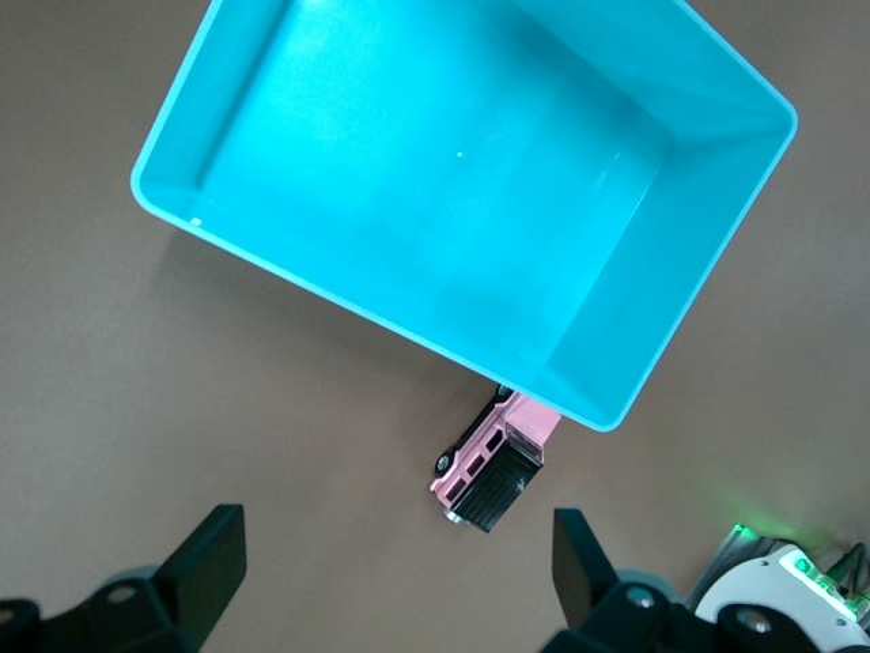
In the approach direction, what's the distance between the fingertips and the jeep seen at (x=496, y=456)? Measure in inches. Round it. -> The approach-axis offset between the TCP and the jeep seen at (x=496, y=456) is 9 in.
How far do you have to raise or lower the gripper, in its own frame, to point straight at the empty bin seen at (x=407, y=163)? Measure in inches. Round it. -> In the tool frame, the vertical correction needed to align with the empty bin seen at (x=407, y=163) is 6 in up.
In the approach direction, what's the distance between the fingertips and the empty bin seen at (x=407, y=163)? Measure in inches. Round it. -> The approach-axis offset between the TCP and the empty bin seen at (x=407, y=163) is 9 in.
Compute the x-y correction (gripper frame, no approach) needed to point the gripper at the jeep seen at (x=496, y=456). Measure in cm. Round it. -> In the gripper frame, pointing the fingers straight at the jeep seen at (x=496, y=456) calls for a shift of 6 cm right and 6 cm down.
